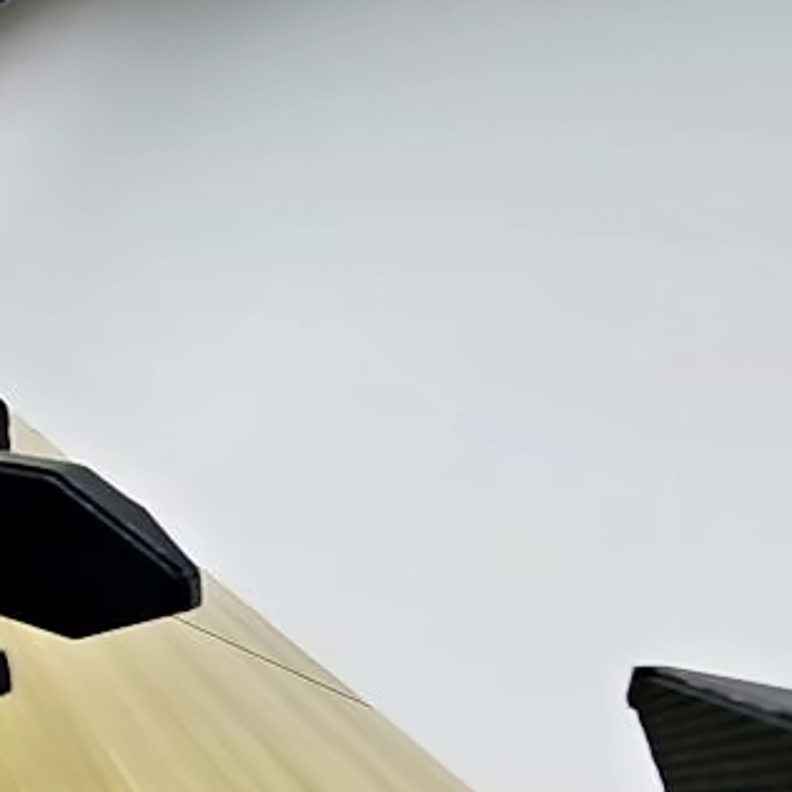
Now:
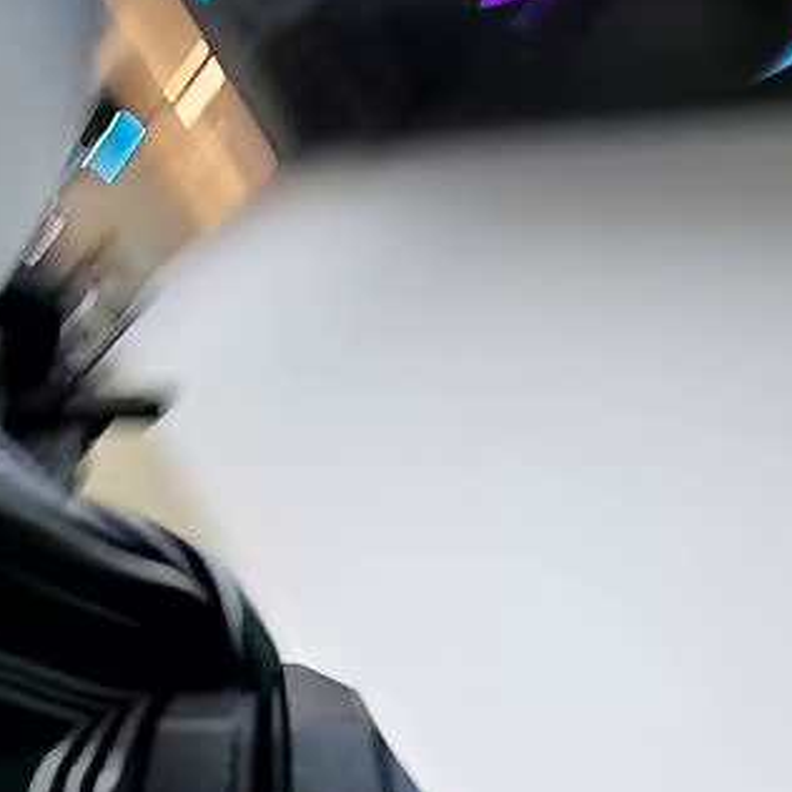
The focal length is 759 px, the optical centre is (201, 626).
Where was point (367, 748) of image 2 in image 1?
on the gripper
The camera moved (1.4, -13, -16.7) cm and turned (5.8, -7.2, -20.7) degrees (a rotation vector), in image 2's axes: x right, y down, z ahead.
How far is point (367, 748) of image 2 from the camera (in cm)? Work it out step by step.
In image 1: it moves with the camera, so can't triangulate
Estimated depth ≈ 7.3 cm
